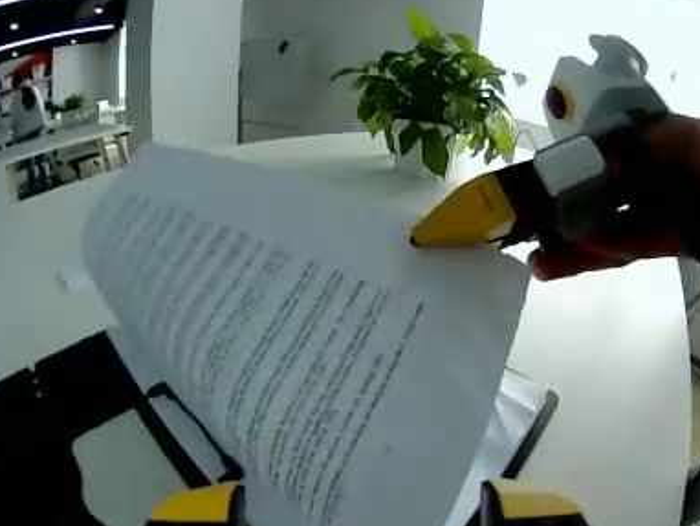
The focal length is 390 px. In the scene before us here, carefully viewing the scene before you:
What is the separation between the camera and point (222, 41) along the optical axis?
246.8 centimetres

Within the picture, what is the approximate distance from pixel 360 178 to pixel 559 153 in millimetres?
656

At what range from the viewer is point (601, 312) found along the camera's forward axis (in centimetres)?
37.8

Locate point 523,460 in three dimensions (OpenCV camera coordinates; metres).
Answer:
(0.110, 0.122, 0.203)

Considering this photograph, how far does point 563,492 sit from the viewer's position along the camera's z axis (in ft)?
0.59

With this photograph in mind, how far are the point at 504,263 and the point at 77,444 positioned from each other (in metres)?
0.28

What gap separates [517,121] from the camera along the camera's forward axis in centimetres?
211.4

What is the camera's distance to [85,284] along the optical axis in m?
0.36

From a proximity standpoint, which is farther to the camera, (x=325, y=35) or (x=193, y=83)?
(x=325, y=35)

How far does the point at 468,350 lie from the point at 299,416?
0.08 m

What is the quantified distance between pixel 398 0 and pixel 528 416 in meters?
2.94

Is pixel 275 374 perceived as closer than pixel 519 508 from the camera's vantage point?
No

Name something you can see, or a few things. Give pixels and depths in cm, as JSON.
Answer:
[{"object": "page", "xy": [301, 349], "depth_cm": 17.8}]

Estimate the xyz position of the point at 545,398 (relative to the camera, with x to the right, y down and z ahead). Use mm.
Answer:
(147, 99, 251)

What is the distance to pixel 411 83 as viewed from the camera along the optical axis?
73.8 centimetres

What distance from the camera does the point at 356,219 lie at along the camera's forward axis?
0.20 metres

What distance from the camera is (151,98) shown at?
225.4 centimetres

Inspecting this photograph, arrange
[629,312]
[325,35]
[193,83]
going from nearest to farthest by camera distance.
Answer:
[629,312] → [193,83] → [325,35]
